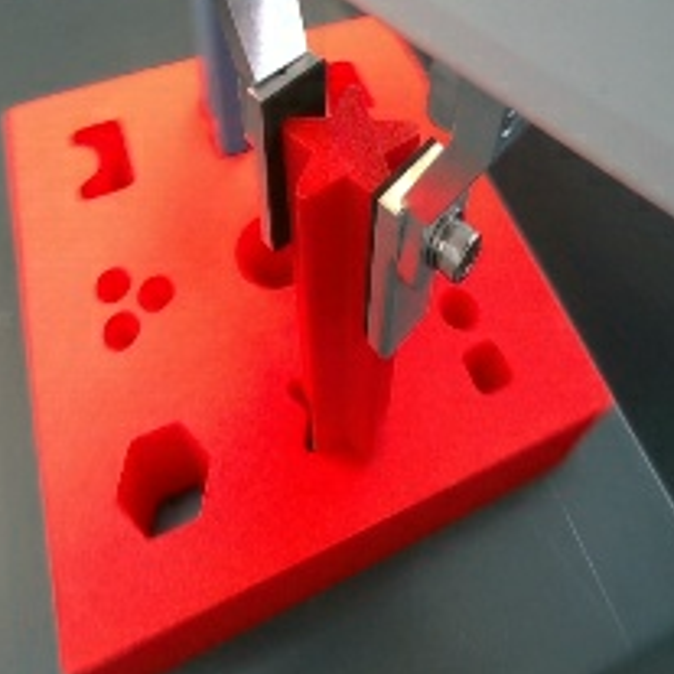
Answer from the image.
please estimate depth for the spot at pixel (649, 392)
Measure in cm.

26.4 centimeters.

Is distance camera to the spot at pixel (577, 529) smaller than 31 centimeters?

Yes.

Give me the difference in range between the spot at pixel (633, 314) and the spot at pixel (503, 643), the first being farther. Measure in cm.

4.2 centimeters.

Depth estimate for the spot at pixel (656, 424), please. Measure in cm.

26.3 centimeters.

What depth does the camera see the spot at pixel (499, 600) at? Measure in cm.

23.1 centimeters.

What's the depth to the spot at pixel (14, 398)? Measure in cm.

25.2 centimeters.

